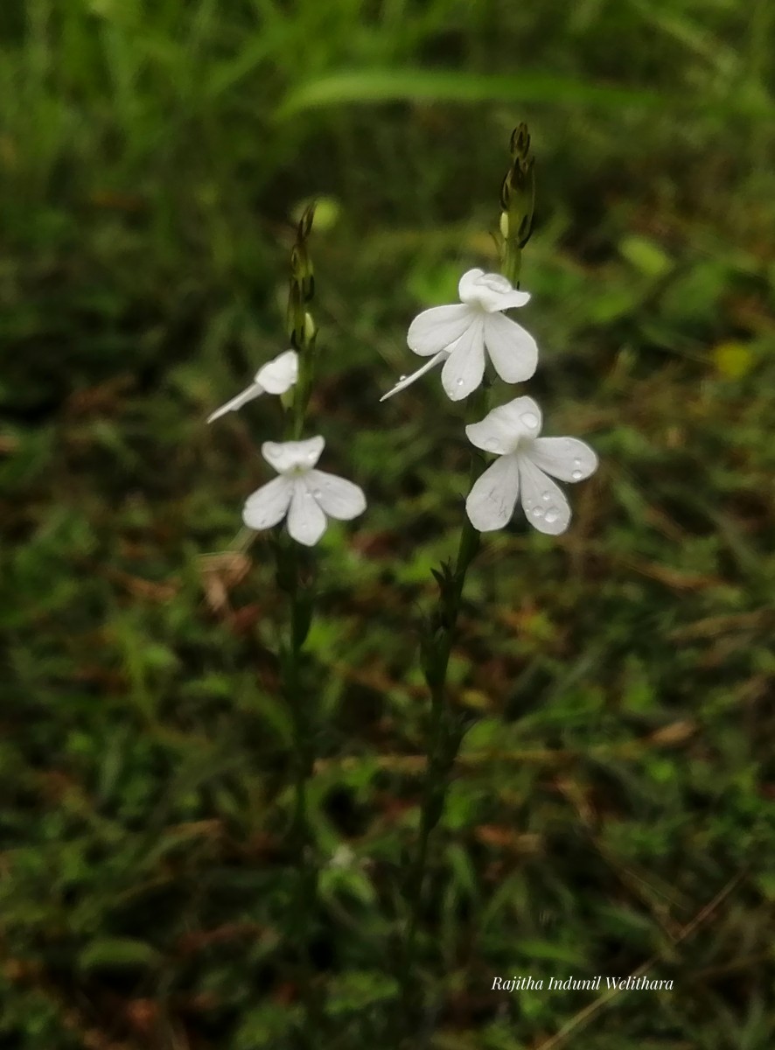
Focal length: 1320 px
**distance camera the green leaf @ (458, 90)
Use centimetres. Digits only.**
23.6

**What is the depth value of the striga angustifolia plant @ (334, 497)? Use centimetres. Digits only.**
12.5

